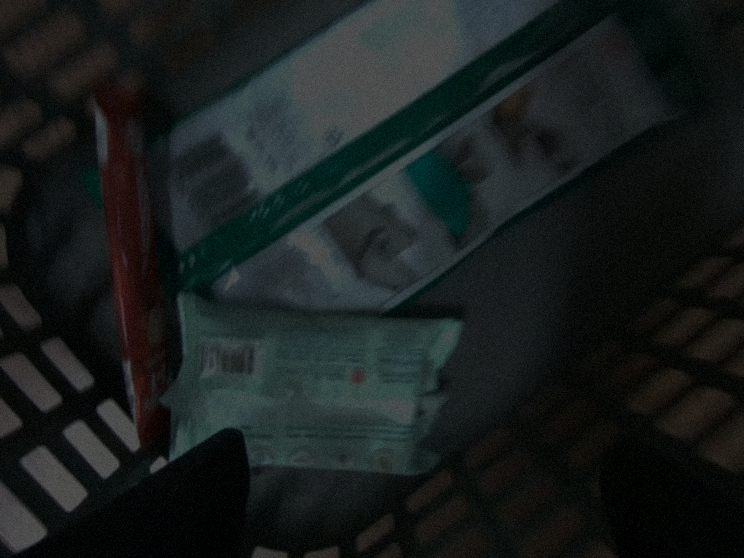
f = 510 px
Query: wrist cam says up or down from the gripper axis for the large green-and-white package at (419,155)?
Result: The answer is up.
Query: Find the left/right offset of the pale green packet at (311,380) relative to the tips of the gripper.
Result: For the pale green packet at (311,380): 5.4 centimeters left.
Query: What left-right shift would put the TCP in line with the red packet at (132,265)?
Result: 13.2 centimeters left, approximately.
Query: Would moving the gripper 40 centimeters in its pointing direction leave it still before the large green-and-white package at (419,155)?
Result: no
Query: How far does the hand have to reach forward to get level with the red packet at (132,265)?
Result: 13.7 centimeters or so.
